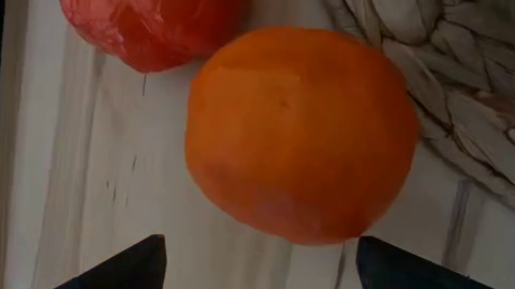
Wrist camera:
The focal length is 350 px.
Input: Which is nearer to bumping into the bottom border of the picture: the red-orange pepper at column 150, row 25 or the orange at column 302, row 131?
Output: The orange
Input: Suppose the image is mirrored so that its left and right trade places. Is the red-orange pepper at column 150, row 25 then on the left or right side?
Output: Right
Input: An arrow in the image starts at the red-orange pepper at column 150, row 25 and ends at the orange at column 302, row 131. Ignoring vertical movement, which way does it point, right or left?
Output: Right
